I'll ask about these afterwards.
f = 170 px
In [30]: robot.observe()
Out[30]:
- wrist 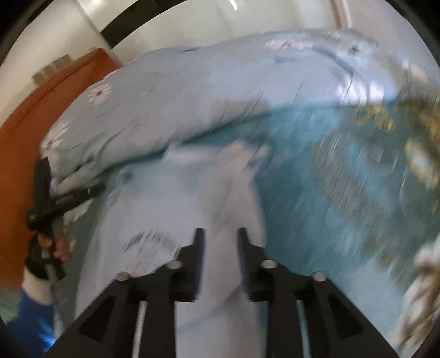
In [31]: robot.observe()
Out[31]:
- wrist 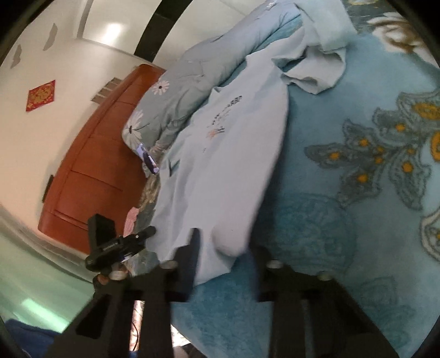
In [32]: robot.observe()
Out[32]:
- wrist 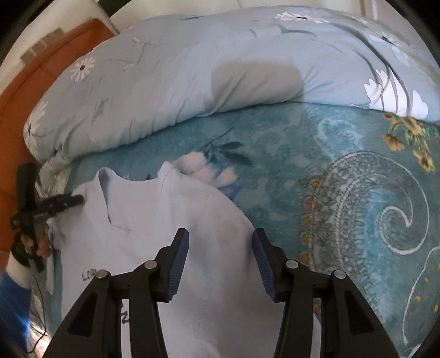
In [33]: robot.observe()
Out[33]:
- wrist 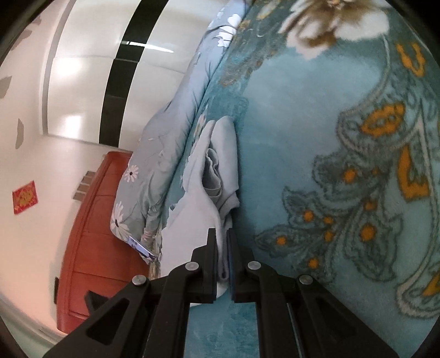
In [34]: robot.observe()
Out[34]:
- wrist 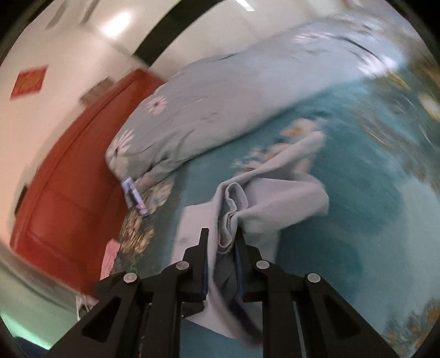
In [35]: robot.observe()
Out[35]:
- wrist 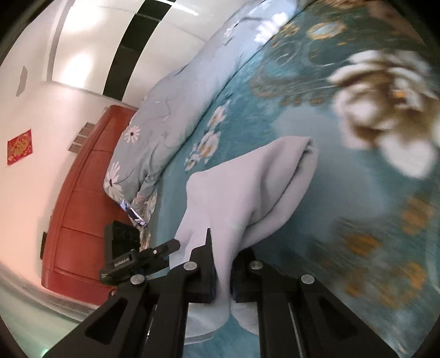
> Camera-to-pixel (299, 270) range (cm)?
12.2 cm.
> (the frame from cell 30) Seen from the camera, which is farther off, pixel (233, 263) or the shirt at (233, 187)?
The shirt at (233, 187).
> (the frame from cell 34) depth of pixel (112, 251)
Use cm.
62.8 cm.
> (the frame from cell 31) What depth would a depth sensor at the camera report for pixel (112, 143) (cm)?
87.7 cm.
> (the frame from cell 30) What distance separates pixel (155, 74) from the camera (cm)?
71.7 cm.
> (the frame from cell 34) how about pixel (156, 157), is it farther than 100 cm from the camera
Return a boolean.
False
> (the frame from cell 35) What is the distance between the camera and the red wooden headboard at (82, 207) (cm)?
79.1 cm.
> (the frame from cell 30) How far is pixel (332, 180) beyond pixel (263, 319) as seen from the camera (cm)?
4.4 cm.
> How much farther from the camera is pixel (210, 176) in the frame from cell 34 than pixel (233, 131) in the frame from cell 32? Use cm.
25.2 cm.
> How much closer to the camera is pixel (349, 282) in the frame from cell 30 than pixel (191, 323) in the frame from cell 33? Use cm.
10.2 cm.
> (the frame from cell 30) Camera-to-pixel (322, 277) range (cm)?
6.4 cm.
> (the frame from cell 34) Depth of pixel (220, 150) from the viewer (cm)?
45.4 cm.
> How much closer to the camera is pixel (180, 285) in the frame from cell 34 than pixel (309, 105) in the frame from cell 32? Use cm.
8.4 cm.
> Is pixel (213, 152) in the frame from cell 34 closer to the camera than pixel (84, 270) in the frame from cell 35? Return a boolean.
True
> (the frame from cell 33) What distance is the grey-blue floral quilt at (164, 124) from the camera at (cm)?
117.0 cm.
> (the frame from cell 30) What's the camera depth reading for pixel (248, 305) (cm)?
13.5 cm.
